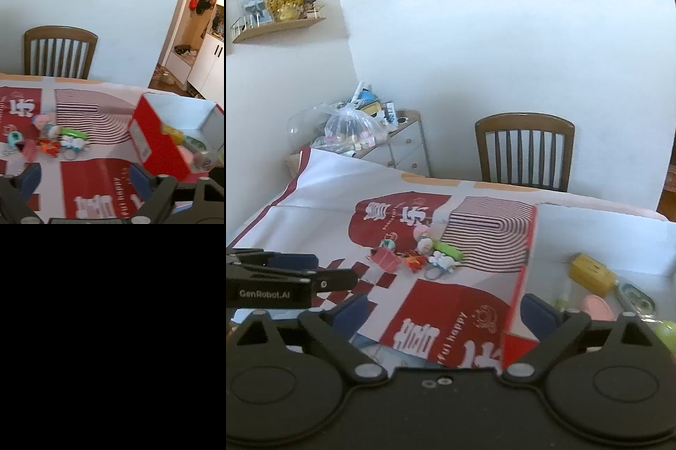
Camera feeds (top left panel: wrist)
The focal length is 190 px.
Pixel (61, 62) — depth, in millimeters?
1203 mm
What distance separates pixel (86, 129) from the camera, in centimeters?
42.9 cm
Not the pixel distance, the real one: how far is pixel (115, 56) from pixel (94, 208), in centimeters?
116.8 cm
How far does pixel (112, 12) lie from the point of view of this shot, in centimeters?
109.8 cm
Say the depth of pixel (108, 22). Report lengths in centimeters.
113.6 cm
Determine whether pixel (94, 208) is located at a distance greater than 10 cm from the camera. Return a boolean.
True
